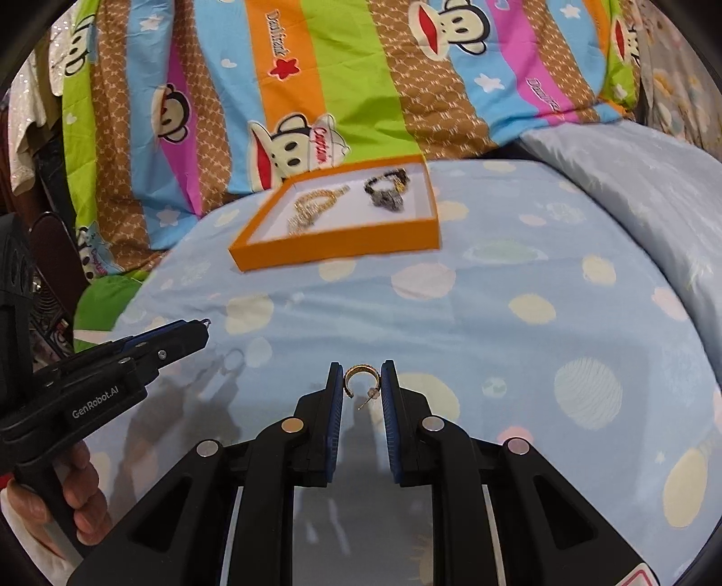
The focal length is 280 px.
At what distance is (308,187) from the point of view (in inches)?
16.27

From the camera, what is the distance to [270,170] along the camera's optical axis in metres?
0.514

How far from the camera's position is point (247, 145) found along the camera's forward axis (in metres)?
0.504

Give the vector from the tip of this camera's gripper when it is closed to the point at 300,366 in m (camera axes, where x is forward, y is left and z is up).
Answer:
(0.055, 0.043, -0.007)

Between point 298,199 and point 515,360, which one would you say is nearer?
point 515,360

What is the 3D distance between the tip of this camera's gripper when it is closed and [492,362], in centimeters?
7.9

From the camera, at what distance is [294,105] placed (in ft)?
1.529

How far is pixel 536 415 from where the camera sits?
12.0 centimetres

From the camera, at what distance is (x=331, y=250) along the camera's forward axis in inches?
9.93

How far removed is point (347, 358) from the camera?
180 millimetres

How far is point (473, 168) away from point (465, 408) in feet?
1.167

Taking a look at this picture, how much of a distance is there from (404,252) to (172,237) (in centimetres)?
62.9

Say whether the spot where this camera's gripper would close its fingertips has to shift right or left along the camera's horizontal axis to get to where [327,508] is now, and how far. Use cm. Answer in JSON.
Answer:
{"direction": "left", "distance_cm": 1.9}

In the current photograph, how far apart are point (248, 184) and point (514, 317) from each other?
22.46 inches

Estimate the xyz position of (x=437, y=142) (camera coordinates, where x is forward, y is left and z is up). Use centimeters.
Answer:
(45.4, -14.1, 30.6)

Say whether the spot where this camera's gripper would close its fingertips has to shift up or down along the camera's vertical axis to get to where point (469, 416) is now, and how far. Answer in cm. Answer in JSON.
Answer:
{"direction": "down", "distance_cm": 2.4}

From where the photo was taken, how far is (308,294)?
0.753ft

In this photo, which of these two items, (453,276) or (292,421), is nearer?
(292,421)

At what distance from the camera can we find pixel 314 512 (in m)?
0.113

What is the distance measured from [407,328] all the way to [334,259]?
0.363 ft

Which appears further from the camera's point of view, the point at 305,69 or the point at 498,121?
the point at 305,69

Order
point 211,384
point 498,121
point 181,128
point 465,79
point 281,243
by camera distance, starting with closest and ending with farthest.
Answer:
1. point 211,384
2. point 281,243
3. point 498,121
4. point 465,79
5. point 181,128

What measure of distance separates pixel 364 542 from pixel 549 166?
50.5 cm

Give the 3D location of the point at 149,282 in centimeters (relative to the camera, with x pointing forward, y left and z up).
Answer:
(35.2, 34.2, 3.3)

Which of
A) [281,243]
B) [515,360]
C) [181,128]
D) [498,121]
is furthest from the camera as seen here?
[181,128]

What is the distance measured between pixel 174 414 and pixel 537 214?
390 millimetres

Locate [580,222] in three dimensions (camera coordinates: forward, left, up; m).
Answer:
(0.222, -0.233, 0.087)
